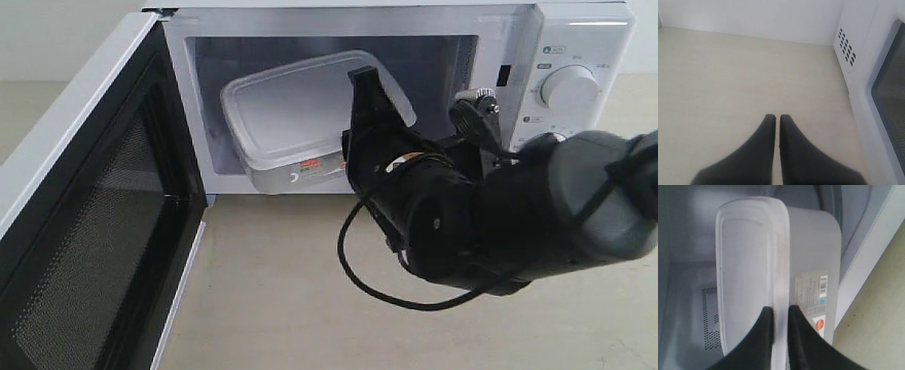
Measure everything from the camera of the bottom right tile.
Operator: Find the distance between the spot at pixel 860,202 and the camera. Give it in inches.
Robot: 6.7 inches.
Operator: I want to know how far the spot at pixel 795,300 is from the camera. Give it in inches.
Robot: 4.5 inches.
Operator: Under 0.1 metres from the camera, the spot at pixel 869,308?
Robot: No.
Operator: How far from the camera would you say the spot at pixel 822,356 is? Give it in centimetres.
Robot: 6.6 centimetres.
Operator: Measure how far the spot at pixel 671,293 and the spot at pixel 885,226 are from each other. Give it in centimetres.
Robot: 35.0 centimetres.
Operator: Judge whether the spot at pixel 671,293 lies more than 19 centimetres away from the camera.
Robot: Yes.
